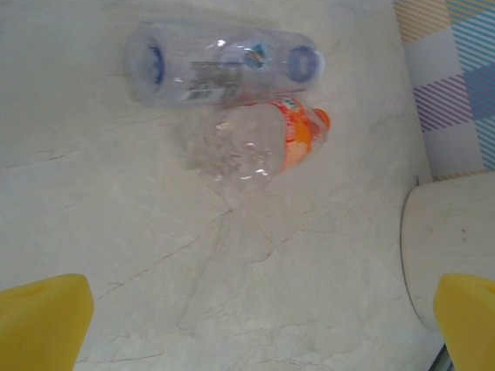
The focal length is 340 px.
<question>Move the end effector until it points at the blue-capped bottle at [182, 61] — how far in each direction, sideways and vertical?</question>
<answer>0.045 m to the left, then 0.039 m up</answer>
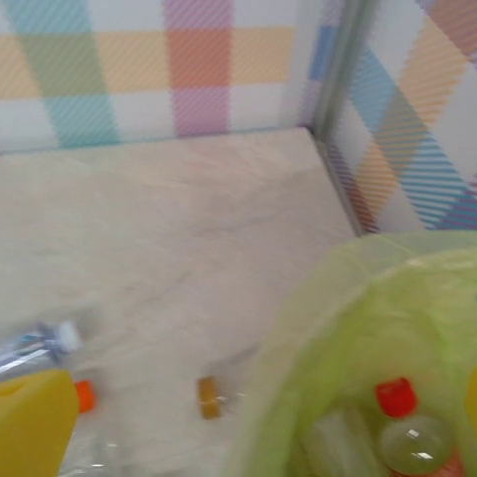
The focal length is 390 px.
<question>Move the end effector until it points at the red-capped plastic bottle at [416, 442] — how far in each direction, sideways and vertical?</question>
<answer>0.120 m to the right, then 0.207 m down</answer>
